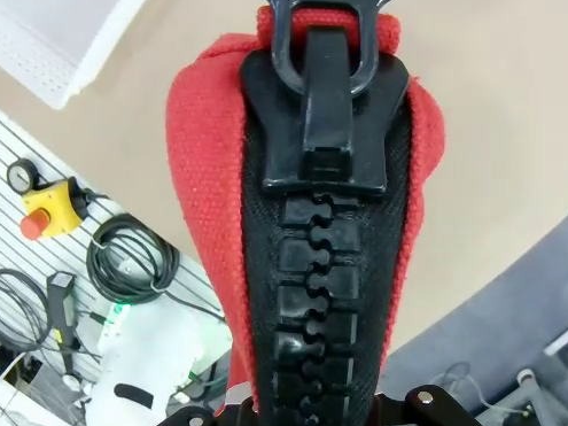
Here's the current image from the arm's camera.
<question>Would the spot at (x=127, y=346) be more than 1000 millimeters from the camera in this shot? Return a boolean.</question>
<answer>False</answer>
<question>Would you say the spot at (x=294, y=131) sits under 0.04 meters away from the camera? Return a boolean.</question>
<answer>False</answer>
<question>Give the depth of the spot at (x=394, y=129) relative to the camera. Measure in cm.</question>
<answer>7.2 centimeters, roughly.</answer>
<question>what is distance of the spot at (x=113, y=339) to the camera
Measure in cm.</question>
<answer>59.5 centimeters or so.</answer>
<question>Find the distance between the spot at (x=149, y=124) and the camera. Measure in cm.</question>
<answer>It's roughly 41.2 centimeters from the lens.</answer>
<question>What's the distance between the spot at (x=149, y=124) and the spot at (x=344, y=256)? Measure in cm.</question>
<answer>Approximately 39.0 centimeters.</answer>
